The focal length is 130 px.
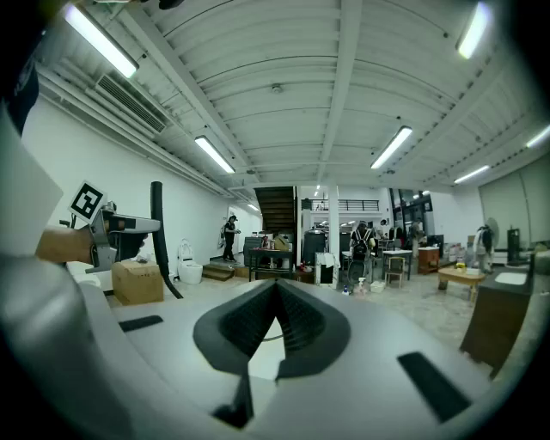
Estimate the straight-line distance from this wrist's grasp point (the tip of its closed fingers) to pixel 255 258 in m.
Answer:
3.384

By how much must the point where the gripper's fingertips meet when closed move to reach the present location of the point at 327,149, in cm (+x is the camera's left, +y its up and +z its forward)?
(-89.9, 127.1, 193.7)

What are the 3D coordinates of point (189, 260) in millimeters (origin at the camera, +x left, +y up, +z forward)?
(2084, -1014, 2665)

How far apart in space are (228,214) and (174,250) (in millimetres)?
2517

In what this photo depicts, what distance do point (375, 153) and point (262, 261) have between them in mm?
3691

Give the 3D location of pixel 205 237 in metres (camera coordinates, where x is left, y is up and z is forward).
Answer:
(2.104, -0.573, 3.528)

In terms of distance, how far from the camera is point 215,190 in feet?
12.476

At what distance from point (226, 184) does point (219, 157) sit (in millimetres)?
2036

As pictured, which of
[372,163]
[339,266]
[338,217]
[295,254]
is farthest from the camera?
[295,254]

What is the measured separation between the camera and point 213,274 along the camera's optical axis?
297.6 centimetres

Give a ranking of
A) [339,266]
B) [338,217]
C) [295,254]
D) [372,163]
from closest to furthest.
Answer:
[372,163] < [339,266] < [338,217] < [295,254]

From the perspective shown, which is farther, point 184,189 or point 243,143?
point 184,189

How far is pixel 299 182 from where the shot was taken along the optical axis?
340.2 centimetres

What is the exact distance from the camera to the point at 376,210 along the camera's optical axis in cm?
527.1

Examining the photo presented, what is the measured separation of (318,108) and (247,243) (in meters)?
3.325

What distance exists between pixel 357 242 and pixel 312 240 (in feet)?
4.104

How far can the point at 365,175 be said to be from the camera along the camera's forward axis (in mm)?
3062

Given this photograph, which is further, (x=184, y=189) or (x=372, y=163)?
(x=184, y=189)

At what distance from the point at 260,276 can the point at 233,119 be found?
3.360 m

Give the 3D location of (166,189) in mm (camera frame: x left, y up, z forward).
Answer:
(2341, 608, 2220)

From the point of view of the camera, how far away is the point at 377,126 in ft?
4.855

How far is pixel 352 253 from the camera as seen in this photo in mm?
2251

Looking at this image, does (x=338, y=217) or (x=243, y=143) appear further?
(x=338, y=217)

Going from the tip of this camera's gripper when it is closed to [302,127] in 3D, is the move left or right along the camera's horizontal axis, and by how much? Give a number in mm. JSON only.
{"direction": "right", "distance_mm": 402}

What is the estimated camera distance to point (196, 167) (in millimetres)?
2920

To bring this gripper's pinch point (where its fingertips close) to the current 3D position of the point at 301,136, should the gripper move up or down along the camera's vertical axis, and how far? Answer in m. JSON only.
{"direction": "up", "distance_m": 1.462}

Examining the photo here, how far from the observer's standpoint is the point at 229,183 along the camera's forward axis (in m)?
3.953
